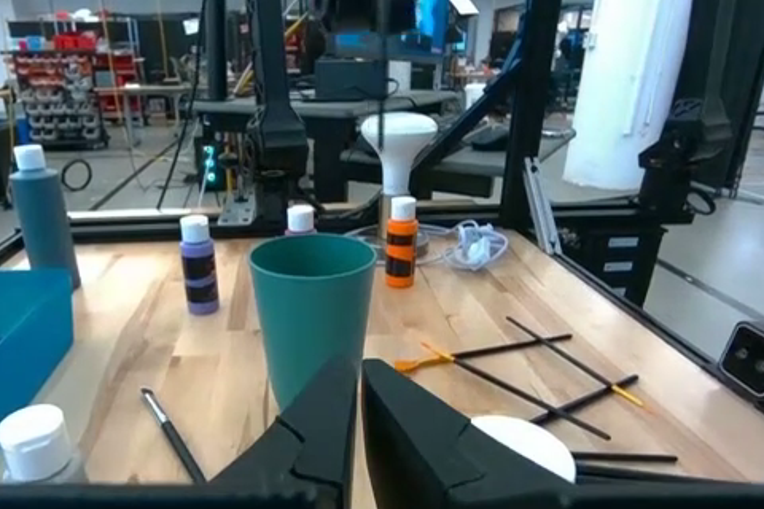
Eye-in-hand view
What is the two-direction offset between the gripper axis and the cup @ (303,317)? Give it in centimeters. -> 1.5 centimeters left, 7.2 centimeters down
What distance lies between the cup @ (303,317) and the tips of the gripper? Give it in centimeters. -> 21.4 centimeters
